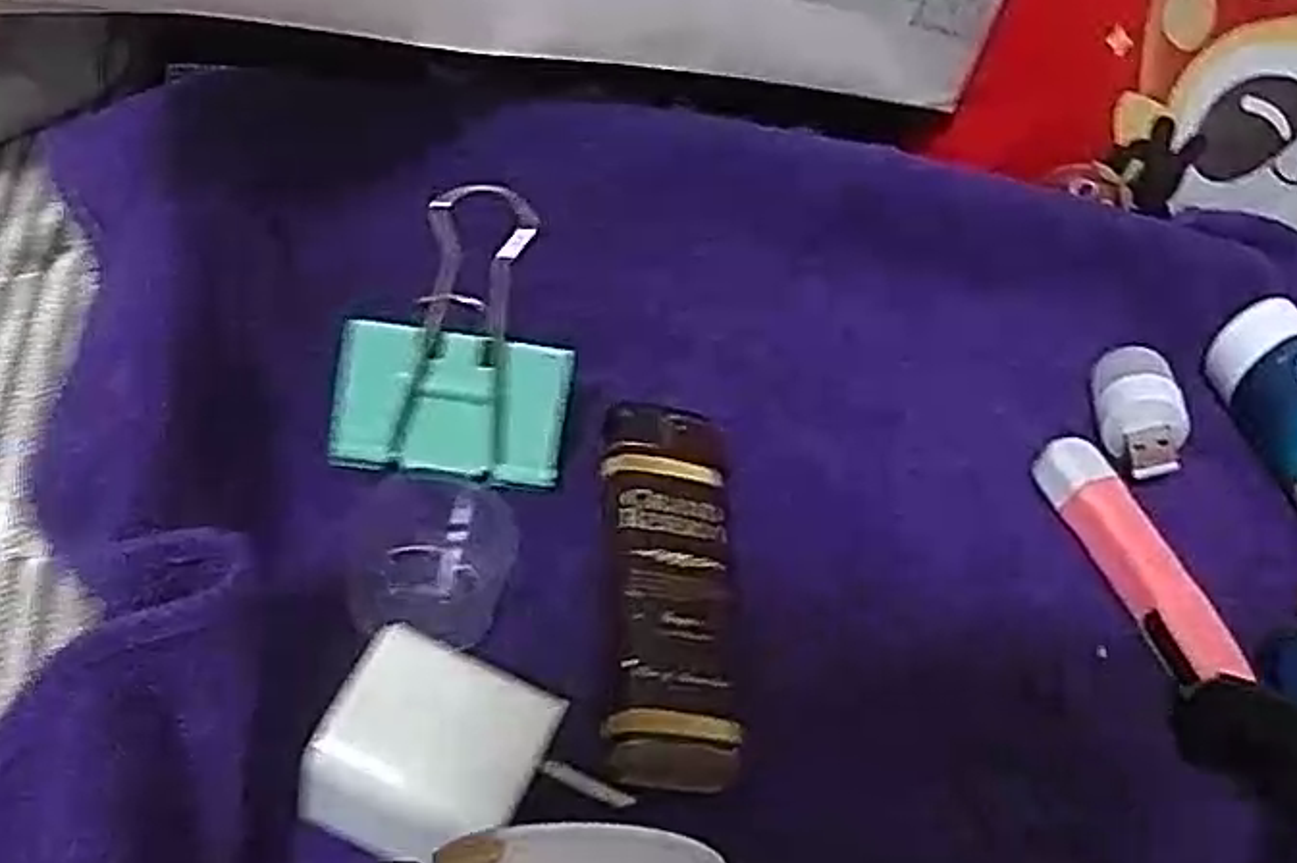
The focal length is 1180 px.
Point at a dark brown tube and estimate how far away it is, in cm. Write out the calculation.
Position in the image: (671, 598)
Opposite edges: (609, 600), (735, 600)
Span in the image = 735 - 609 = 126 px
True span ~ 2.3 cm
Depth = focal length * true span / span in the image = 1180 * 2.3 / 126 = 21.5 cm
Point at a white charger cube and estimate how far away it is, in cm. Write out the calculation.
Position in the image: (426, 744)
Opposite edges: (374, 855), (472, 659)
Span in the image = sqrt((472 - 374)**2 + (855 - 659)**2) = 219 px
True span ~ 3.2 cm
Depth = focal length * true span / span in the image = 1180 * 3.2 / 219 = 17.2 cm
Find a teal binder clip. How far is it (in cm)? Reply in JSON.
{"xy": [451, 399], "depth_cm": 21.7}
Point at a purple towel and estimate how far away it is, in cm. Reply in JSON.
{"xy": [885, 650], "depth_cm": 22.1}
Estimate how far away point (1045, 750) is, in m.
0.22
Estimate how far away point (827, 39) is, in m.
0.26
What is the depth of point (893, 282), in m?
0.28
